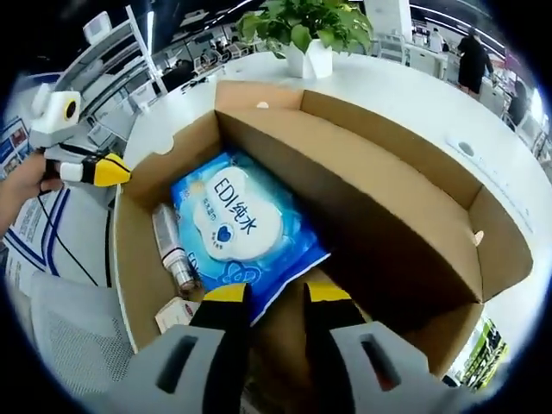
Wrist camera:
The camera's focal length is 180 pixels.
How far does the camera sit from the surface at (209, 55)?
Approximately 3.734 m.

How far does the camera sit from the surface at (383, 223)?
Approximately 0.080 m.

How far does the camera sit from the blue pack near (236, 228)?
Approximately 0.152 m.

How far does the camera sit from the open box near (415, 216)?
Approximately 0.073 m.

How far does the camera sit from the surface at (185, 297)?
Approximately 0.145 m.

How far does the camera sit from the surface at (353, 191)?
Approximately 0.089 m.

